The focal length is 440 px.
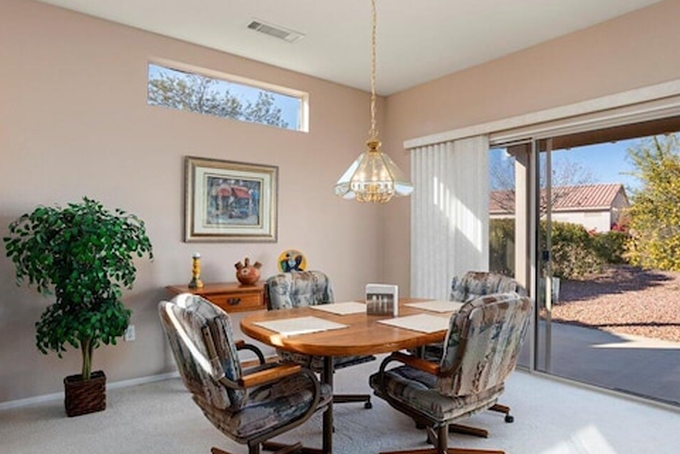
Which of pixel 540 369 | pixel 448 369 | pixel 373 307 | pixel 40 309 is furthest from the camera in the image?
pixel 540 369

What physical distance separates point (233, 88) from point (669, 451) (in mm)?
4355

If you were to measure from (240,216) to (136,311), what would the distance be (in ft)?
4.05

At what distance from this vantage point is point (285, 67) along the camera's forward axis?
4497mm

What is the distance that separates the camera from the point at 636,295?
3.39m

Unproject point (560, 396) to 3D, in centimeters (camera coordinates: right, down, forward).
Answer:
(171, 132, 330)

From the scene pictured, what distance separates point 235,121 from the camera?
13.9ft

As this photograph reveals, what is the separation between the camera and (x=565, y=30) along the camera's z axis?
3.62 m

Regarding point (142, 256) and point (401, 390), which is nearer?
point (401, 390)

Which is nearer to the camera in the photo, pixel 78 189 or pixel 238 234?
pixel 78 189

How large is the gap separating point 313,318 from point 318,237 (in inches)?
87.1

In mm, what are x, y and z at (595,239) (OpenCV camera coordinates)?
(2132, 104, 3593)

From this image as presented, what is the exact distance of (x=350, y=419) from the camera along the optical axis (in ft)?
9.60

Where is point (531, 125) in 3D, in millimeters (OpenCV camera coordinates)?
(1714, -898, 3901)

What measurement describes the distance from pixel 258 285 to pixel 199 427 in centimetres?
129

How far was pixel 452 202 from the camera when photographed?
4.52 metres

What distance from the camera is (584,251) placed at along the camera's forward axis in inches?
144

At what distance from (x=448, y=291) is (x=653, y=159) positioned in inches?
82.7

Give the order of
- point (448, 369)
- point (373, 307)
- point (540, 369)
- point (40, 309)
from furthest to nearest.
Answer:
point (540, 369) > point (40, 309) > point (373, 307) > point (448, 369)

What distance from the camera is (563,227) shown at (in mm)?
3774

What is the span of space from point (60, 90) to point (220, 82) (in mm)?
1334

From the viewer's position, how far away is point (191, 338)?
1.76 m
